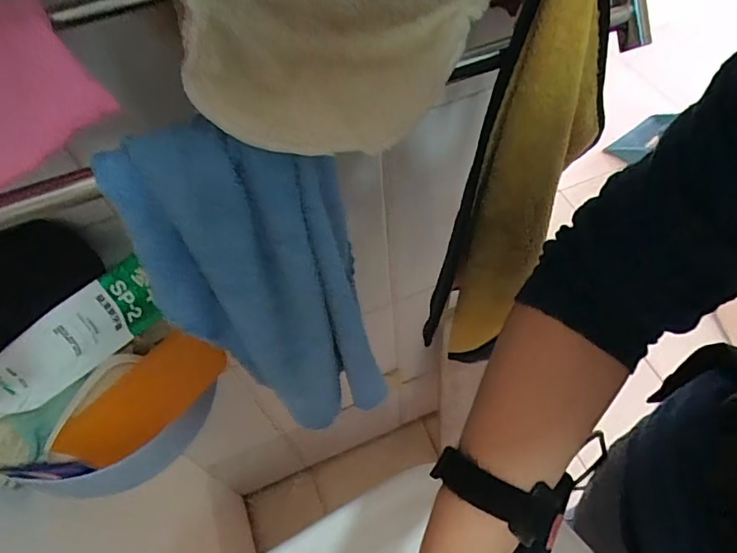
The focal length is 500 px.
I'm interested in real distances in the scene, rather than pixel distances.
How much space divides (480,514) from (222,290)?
0.669 ft

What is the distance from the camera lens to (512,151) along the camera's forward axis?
332 millimetres

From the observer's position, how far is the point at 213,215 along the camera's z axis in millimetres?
276

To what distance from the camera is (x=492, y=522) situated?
287 mm

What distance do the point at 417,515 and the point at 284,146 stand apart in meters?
0.357

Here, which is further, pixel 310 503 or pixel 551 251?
pixel 310 503

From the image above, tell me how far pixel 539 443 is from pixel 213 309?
0.716ft

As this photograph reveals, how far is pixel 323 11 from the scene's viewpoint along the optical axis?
0.860 feet

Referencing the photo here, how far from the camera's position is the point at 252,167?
26.5 centimetres

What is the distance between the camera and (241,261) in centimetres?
30.7

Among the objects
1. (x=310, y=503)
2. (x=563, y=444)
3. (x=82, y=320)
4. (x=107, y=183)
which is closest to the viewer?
(x=107, y=183)

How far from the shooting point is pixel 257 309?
0.344 meters

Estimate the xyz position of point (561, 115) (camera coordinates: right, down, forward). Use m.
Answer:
(0.120, -0.100, 0.312)

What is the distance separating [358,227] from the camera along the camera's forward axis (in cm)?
62.2

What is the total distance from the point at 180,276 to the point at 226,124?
0.099m

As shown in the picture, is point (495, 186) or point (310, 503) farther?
point (310, 503)

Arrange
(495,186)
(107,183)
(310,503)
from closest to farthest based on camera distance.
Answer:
1. (107,183)
2. (495,186)
3. (310,503)

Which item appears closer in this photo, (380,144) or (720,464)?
(380,144)

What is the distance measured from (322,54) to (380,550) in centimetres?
40.7

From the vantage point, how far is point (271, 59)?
0.262 metres

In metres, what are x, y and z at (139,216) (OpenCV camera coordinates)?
(-0.117, -0.031, 0.257)

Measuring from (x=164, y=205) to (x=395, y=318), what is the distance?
582 mm

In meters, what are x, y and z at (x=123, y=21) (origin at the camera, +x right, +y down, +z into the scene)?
(-0.127, -0.132, 0.262)
